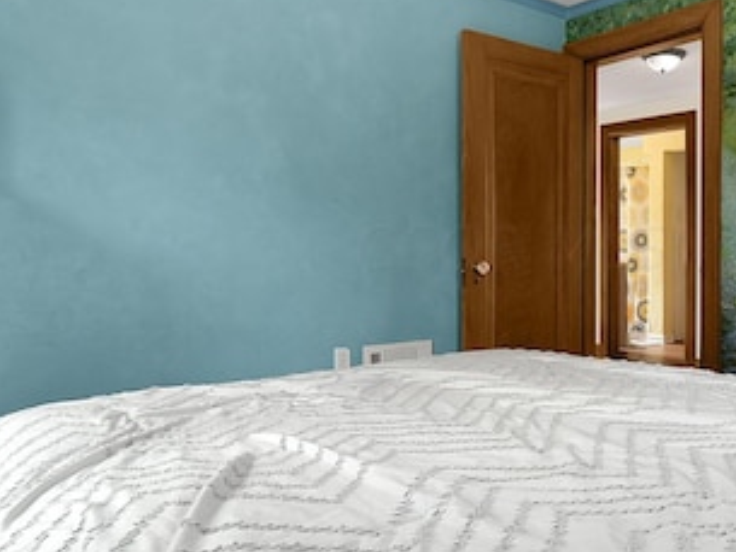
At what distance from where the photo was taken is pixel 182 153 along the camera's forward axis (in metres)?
2.92

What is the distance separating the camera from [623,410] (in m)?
1.37

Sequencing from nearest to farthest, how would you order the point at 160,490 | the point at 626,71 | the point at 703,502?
the point at 703,502 → the point at 160,490 → the point at 626,71

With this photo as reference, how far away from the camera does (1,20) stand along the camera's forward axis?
103 inches

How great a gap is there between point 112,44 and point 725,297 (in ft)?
9.41

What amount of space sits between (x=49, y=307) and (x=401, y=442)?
75.9 inches

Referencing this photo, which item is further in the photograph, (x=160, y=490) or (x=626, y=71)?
(x=626, y=71)

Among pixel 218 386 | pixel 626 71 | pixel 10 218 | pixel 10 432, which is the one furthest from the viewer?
pixel 626 71

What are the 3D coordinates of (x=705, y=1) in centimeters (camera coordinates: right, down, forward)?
(171, -140, 315)

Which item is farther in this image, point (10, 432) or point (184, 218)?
point (184, 218)

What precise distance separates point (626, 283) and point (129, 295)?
5.98 m

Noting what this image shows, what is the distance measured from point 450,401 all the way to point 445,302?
2054mm

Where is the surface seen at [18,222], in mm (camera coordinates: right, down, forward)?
(-1156, -190, 2653)

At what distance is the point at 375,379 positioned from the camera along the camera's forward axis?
1.84 metres

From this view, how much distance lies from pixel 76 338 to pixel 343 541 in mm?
2235

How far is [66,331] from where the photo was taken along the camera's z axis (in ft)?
8.99

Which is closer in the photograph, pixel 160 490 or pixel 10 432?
pixel 160 490

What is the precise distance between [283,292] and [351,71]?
1.09 meters

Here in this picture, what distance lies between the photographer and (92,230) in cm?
277

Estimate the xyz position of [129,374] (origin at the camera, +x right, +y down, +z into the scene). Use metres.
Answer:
(-0.86, 0.37, 2.85)

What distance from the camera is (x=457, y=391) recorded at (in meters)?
1.63

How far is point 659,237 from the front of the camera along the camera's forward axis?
7747 millimetres

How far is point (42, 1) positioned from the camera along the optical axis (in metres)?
2.67
